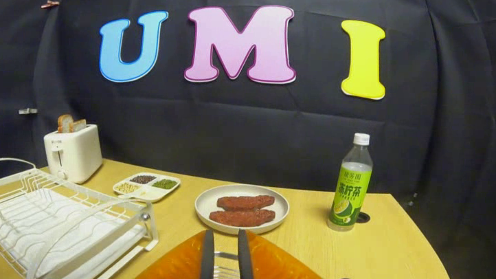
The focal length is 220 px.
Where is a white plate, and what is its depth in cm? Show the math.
Location: (208, 205)
Endpoints: (195, 209), (288, 209)
Size in the image = 288 - 195 = 93 px
True size: about 19.4 cm
Distance from the camera = focal length * true size / size in the image = 220 * 19.4 / 93 = 45.9 cm
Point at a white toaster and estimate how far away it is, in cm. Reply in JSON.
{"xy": [71, 152], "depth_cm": 50.0}
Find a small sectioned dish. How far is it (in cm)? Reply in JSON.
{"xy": [145, 186], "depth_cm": 54.0}
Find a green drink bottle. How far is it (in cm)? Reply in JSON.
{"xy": [350, 186], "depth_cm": 34.5}
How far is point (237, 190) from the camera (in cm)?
53.2
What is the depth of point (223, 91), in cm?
66.5
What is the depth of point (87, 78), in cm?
76.2
